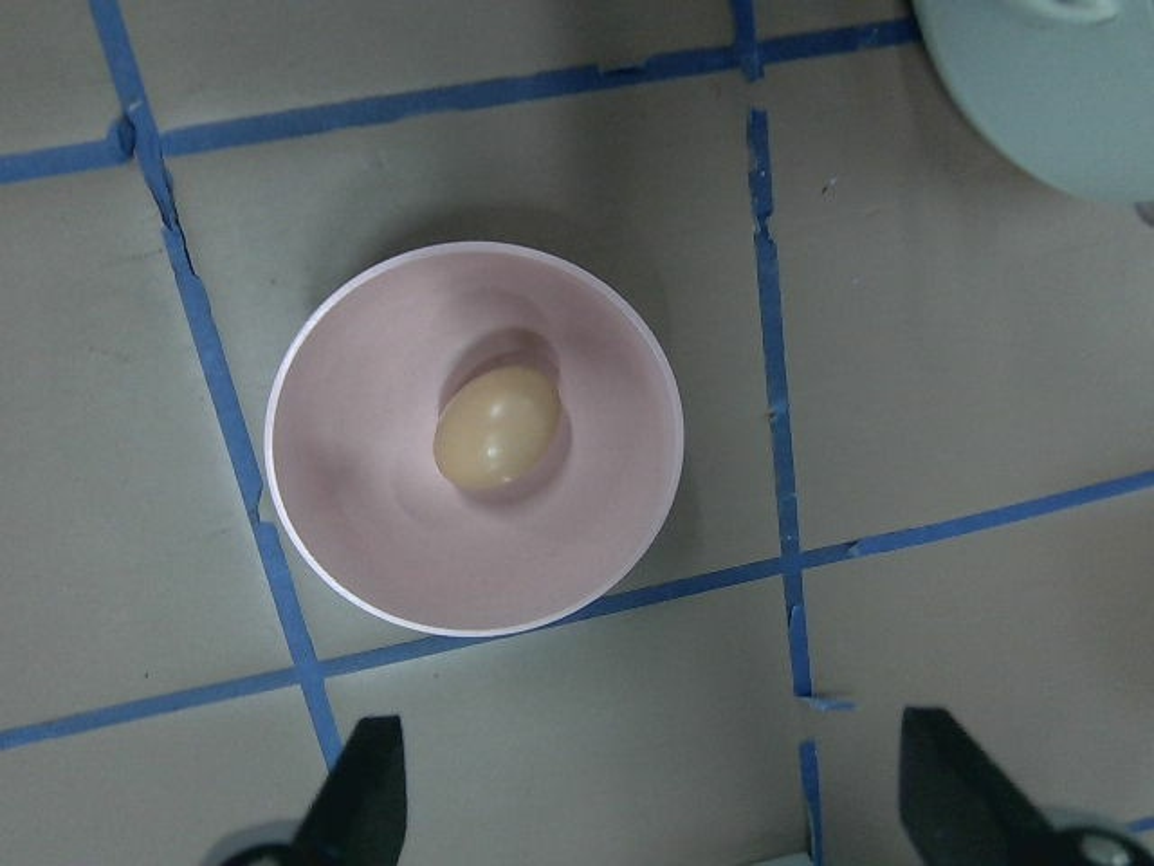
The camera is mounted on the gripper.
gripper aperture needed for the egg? It measures about 43 millimetres.
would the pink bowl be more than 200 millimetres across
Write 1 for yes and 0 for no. 0
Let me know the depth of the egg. Roughly 328 millimetres.
